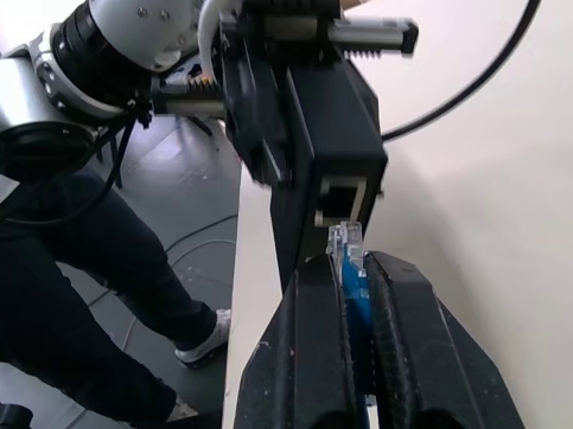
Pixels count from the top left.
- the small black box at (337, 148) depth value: 108 millimeters
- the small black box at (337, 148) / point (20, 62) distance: 251 millimeters
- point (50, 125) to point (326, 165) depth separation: 170 millimeters
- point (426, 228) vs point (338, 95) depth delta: 151 millimeters
